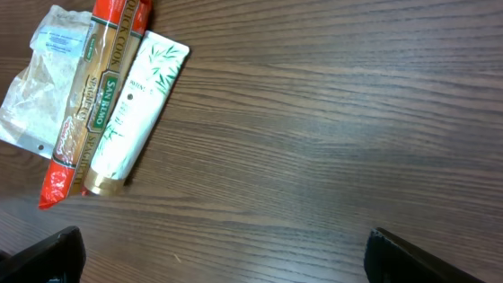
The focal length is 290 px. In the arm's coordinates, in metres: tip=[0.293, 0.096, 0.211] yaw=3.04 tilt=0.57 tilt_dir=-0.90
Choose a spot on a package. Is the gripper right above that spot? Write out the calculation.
Package: at (26, 121)
Where the gripper would land: (312, 165)
Offset right in the image ≈ -0.405 m
Offset up in the image ≈ 0.044 m
Image right, in the arm's axes = (cos(yaw), sin(yaw)) = (cos(3.04), sin(3.04)) = (-0.995, 0.101)
Image up, in the arm's axes = (-sin(yaw), cos(yaw)) = (-0.101, -0.995)
Move = offset right * image right + offset up * image up = -0.405 * (-0.995, 0.101) + 0.044 * (-0.101, -0.995) = (0.399, -0.085) m
Goal = tip + move = (0.293, 0.096) + (0.399, -0.085) = (0.692, 0.011) m
Distance to move = sqrt(0.399^2 + (-0.085)^2) = 0.408 m
Lined up (within 0.02 m)? 0.408 >= 0.02, so no
